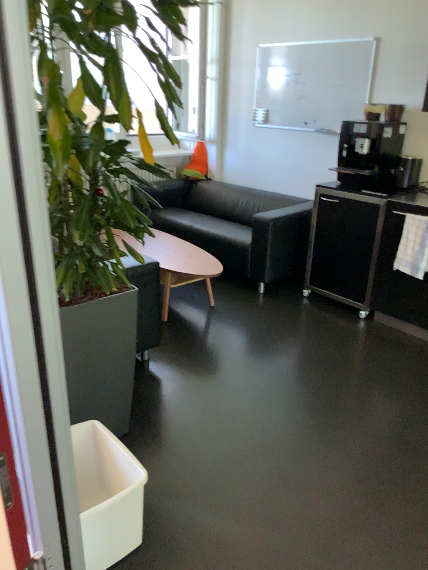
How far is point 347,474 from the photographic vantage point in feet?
6.63

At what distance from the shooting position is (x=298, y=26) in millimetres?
4008

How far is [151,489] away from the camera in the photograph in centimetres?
191

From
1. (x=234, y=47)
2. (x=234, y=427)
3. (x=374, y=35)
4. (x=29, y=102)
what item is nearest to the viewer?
(x=29, y=102)

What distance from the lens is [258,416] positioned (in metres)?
2.38

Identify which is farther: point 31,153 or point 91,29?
point 91,29

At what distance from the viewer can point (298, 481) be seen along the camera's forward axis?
1.98 m

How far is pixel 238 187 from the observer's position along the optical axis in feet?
16.2

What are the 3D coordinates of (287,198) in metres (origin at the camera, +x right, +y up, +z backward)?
(0.71, 0.77, -4.47)

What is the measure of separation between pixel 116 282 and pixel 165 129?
62 cm

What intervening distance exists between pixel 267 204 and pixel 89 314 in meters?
2.62

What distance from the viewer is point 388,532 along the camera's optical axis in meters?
1.76

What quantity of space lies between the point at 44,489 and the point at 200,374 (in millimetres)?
1688

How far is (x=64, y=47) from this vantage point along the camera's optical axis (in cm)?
166

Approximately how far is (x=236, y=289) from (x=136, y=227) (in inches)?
84.9

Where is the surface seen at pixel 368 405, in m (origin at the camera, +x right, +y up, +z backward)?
(0.82, -0.67, -2.49)

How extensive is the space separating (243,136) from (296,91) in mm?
769

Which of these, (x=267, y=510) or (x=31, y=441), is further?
(x=267, y=510)

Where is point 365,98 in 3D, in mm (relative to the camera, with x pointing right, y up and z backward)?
(1186, 1408, -3666)

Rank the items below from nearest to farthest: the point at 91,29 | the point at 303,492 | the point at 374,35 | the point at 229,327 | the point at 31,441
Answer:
the point at 31,441, the point at 91,29, the point at 303,492, the point at 229,327, the point at 374,35

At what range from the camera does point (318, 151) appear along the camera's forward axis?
13.5 ft

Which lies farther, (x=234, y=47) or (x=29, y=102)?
(x=234, y=47)

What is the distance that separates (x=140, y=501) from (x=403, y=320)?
7.64 ft
